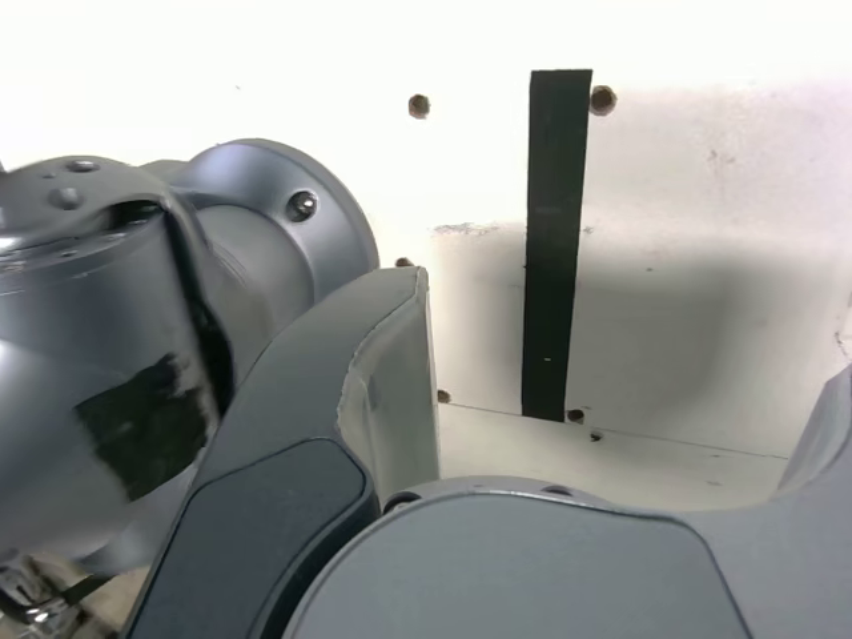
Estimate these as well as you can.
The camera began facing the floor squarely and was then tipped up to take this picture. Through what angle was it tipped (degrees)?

35°

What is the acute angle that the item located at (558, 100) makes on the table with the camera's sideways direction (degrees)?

86°

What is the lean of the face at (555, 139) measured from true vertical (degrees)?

89°

